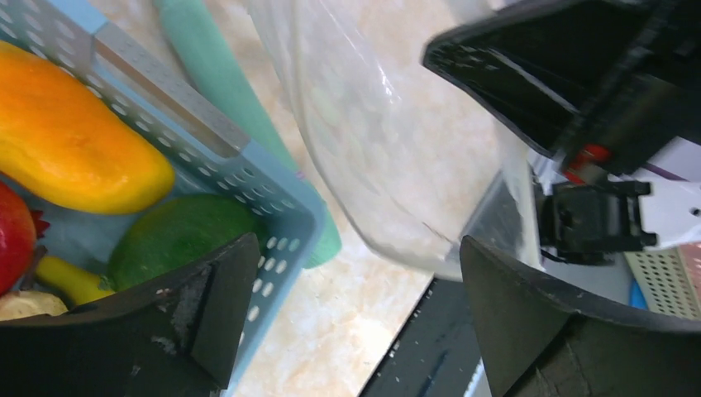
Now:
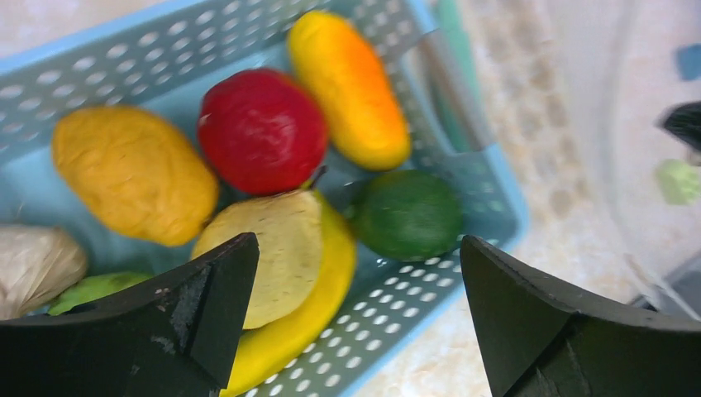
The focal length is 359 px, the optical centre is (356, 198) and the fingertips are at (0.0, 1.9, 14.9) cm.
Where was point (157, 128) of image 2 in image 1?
out of view
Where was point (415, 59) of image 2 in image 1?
[110, 66]
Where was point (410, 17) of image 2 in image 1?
[60, 16]
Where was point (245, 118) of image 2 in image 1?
out of view
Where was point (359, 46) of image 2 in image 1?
[24, 71]
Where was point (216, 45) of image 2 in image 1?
out of view
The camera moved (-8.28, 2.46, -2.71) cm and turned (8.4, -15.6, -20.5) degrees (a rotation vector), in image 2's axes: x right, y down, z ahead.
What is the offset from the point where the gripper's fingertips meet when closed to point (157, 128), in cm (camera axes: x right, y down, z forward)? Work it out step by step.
Same point in image 1: out of view, so can't triangulate
Depth by eye ≈ 18.6 cm
Right of the camera = (x - centre x) · depth / focal length = (157 - 356) · 18.6 / 359 = -10.3 cm
Down from the camera = (y - centre y) · depth / focal length = (128 - 198) · 18.6 / 359 = -3.6 cm
Offset = (right, down, depth) - fingertips = (-10.3, -3.6, 18.6) - (0.0, 1.9, 14.9) = (-10.3, -5.5, 3.7) cm
Between the fingers? no
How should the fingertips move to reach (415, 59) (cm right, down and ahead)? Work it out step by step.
Same point in image 1: (110, 66)
Lens distortion: small
Without the rotation = (110, 66) rotated by (-8.4, 15.6, 20.5) degrees = (281, 85)
Disparity in x = 281 - 415 = -134 px
Pixels from centre = 281 - 356 = -75 px
Depth = (focal length · move right - pixels from centre · move ahead) / disparity = (359 · (-8.28) - (-75) · (-2.71)) / (-134) = (-2972.52 - 203.25) / (-134) = -3175.77 / (-134) = 23.7 cm
Right of the camera = (x - centre x) · depth / focal length = (415 - 356) · 23.7 / 359 = 3.9 cm
Down from the camera = (y - centre y) · depth / focal length = (59 - 198) · 23.7 / 359 = -9.2 cm
Offset = (right, down, depth) - fingertips = (3.9, -9.2, 23.7) - (0.0, 1.9, 14.9) = (3.9, -11.1, 8.8) cm
Between the fingers? no
